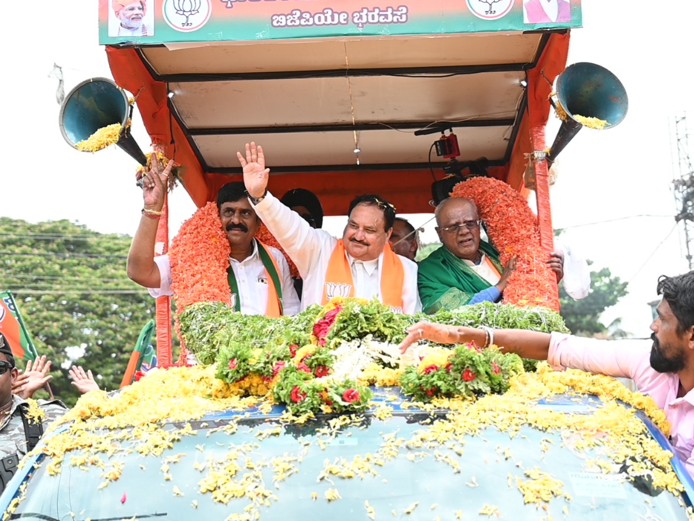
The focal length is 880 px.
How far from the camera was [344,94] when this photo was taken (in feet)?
19.8

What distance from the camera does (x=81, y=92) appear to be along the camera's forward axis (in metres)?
5.16

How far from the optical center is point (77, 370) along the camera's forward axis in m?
5.16

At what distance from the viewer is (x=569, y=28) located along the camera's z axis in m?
4.65

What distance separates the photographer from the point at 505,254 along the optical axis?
5.71 m

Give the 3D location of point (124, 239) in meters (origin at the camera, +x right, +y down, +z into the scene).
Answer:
(-7.66, -0.71, 30.41)

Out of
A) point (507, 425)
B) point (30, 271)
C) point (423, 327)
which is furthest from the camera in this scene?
point (30, 271)

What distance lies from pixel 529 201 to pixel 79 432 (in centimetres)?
433

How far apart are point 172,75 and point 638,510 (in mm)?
4173

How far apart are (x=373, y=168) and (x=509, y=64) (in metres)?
1.92

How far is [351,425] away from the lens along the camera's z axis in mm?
3032

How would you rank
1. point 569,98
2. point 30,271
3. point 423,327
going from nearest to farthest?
point 423,327 < point 569,98 < point 30,271

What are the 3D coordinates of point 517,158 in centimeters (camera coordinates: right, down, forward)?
(129, -77, 659)

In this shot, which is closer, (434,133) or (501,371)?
(501,371)

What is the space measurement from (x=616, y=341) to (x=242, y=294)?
2680mm

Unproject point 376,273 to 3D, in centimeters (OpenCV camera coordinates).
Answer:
(19, 8, 559)

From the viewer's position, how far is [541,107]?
223 inches

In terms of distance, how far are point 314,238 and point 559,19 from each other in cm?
203

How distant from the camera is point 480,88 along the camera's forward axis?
19.5 ft

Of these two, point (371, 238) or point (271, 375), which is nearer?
point (271, 375)

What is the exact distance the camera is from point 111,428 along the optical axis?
317 cm

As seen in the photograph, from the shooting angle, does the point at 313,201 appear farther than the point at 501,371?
Yes

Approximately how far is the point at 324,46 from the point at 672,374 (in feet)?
9.70
